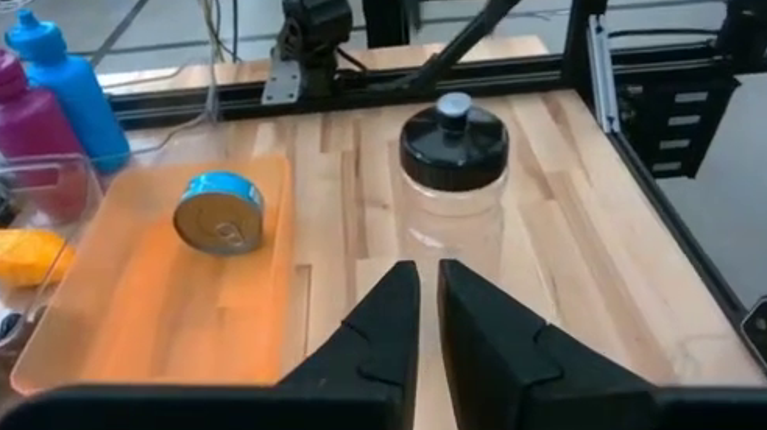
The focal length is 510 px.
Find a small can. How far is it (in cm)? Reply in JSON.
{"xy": [220, 206], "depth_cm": 48.3}
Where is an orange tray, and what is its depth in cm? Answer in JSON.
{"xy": [166, 315], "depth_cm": 47.1}
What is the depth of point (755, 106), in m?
2.11
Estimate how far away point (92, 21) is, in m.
3.36
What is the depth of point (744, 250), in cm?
155.5
